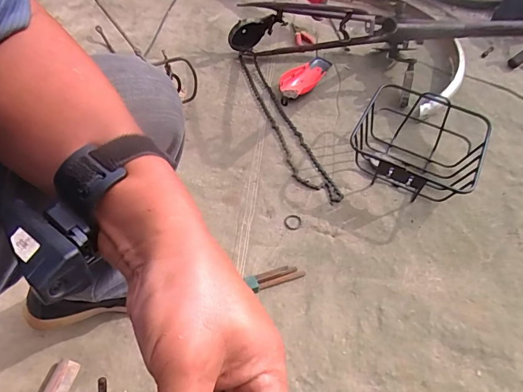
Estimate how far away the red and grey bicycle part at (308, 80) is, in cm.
105.2
